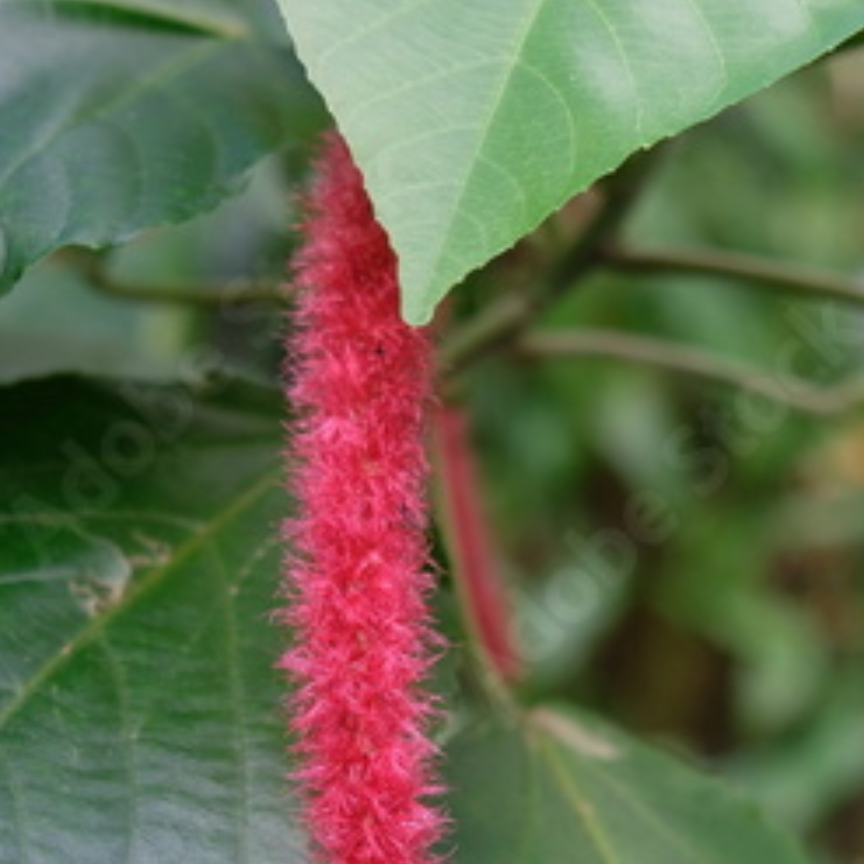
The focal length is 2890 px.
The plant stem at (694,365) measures 0.5 centimetres across.
